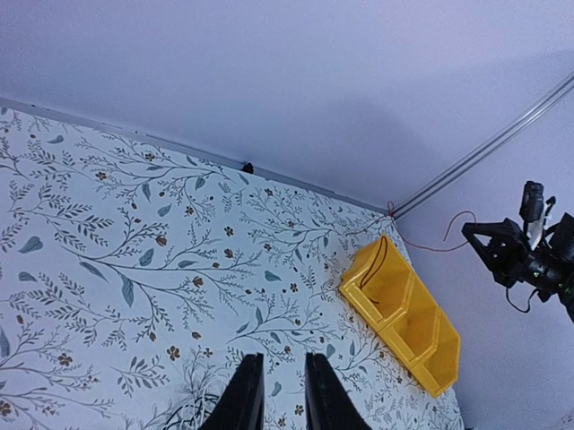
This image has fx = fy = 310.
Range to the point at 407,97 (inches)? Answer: 21.6 in
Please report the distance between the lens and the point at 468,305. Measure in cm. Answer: 72.5 cm
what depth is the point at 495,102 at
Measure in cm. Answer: 60.2 cm
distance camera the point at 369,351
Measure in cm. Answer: 52.7 cm
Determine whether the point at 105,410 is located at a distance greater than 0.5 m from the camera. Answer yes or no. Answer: No
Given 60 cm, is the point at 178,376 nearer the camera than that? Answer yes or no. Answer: Yes
